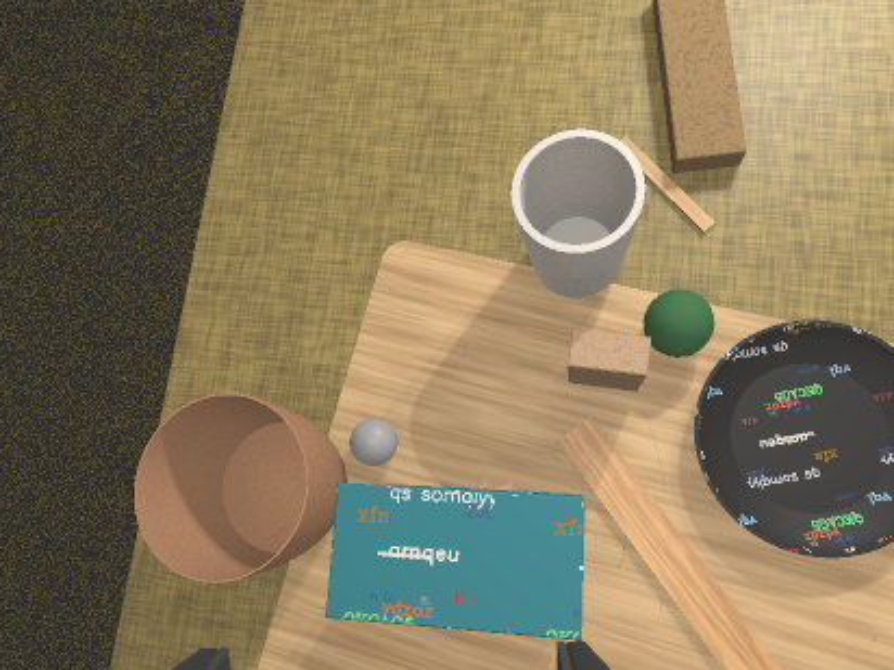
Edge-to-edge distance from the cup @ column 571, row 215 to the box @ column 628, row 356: 0.03m
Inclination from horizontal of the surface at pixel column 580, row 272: 87°
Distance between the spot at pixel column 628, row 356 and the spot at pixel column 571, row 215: 0.12m
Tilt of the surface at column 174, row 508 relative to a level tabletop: 87°
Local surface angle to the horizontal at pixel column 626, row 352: 0°
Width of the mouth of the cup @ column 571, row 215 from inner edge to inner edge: 0.06m
